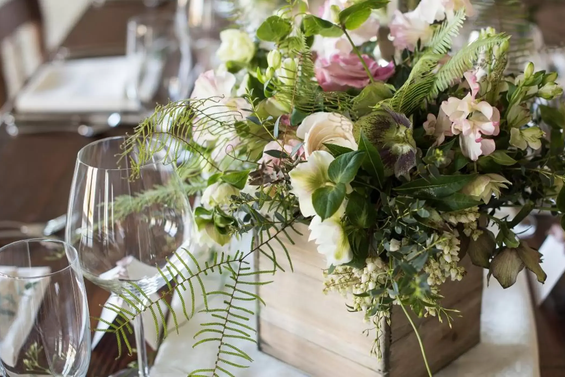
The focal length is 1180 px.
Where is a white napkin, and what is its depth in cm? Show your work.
Position in the image: (88, 86)
Opposite edges: (18, 94), (159, 76)
Apparent size = √((159 − 18)² + (94 − 76)²) = 142 px
True size ≈ 20.8 cm
Distance = focal length × true size / apparent size = 1180 × 20.8 / 142 = 172.8 cm
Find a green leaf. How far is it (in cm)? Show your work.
Position in the image: (434, 185)
Opposite edges: (394, 190), (474, 176)
Apparent size = √((474 − 394)² + (190 − 176)²) = 81 px
True size ≈ 7.0 cm
Distance = focal length × true size / apparent size = 1180 × 7.0 / 81 = 102.0 cm
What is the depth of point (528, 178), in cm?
109.1
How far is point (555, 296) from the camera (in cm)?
126.9
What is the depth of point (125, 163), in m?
1.094
